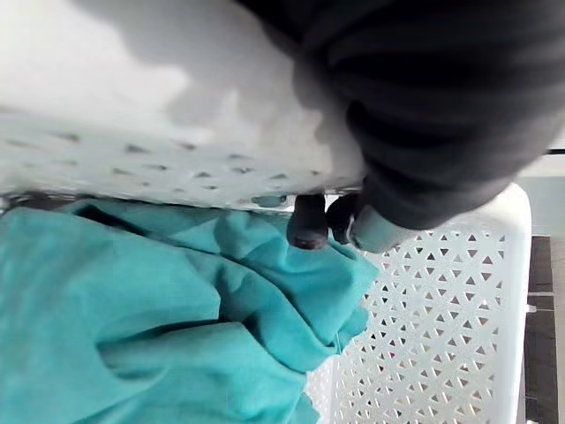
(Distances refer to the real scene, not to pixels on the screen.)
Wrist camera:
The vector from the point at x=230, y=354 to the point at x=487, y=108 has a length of 12.8 cm.
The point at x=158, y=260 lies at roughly 11.6 cm from the camera.
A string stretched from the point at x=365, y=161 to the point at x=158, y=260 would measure 9.6 cm.
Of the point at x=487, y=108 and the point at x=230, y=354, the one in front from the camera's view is the point at x=487, y=108.
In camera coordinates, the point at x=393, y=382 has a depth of 21.2 cm.
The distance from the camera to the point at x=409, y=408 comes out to 20.4 cm.
